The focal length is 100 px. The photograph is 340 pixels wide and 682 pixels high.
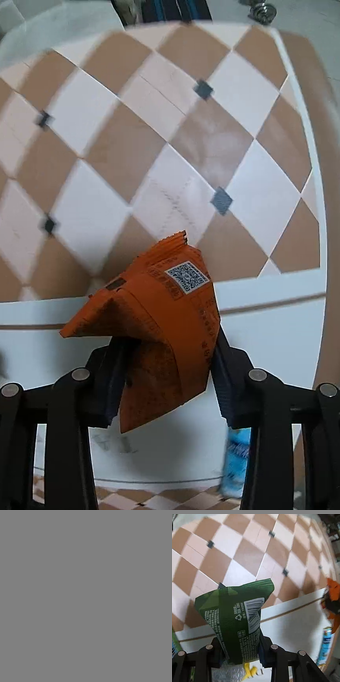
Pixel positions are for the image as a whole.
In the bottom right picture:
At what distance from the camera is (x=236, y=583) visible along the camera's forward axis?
0.525 feet

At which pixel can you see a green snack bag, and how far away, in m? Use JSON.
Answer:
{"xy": [235, 616], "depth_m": 0.061}

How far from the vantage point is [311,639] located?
0.735 ft

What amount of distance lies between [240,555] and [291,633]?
197 millimetres

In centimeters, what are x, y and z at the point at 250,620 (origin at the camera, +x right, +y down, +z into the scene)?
(-0.3, 1.6, 6.5)

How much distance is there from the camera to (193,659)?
51 mm

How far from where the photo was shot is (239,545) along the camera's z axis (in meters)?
0.153

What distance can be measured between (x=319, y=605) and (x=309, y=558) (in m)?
0.125

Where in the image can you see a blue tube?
(325, 644)

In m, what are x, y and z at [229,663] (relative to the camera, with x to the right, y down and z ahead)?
(-0.025, 0.067, 0.076)

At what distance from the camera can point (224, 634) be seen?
61 mm

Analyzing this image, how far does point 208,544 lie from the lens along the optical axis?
0.453 feet

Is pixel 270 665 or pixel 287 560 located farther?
pixel 287 560

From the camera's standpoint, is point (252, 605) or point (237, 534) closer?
point (252, 605)

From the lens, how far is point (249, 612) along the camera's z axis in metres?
0.064

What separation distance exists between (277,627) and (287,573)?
11.4 centimetres

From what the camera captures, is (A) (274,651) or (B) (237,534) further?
(B) (237,534)

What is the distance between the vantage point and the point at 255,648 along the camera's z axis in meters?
0.079

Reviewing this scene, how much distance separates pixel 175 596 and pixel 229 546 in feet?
0.463
